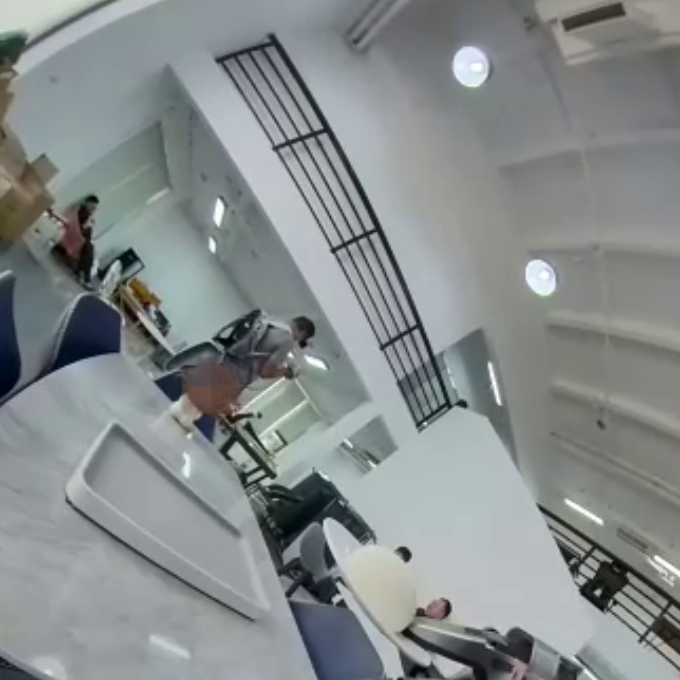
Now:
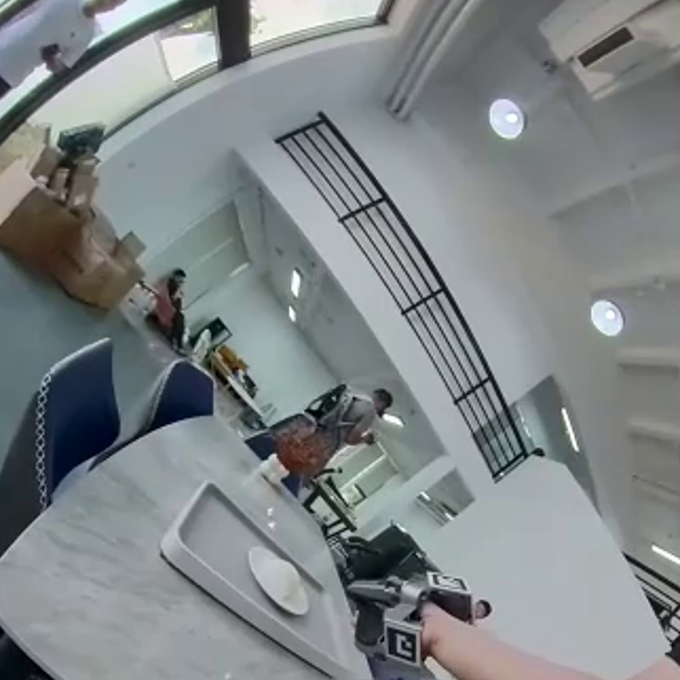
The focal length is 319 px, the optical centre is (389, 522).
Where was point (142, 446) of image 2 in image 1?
[44, 387]
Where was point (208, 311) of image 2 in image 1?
[119, 241]
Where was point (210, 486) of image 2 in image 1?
[115, 427]
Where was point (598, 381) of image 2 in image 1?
[526, 338]
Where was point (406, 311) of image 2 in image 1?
[336, 249]
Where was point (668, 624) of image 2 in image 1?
[577, 570]
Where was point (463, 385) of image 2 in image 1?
[390, 331]
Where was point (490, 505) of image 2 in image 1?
[413, 456]
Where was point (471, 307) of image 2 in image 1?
[405, 252]
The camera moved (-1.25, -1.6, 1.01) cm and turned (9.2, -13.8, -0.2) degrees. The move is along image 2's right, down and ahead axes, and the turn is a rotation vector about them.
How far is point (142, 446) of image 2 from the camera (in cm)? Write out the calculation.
In image 1: (44, 387)
Lens distortion: too large to triangulate
Depth by eye ~ 47.8 cm
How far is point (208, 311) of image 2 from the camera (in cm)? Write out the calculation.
In image 1: (119, 241)
Lens distortion: too large to triangulate
Depth by eye ~ 488.0 cm
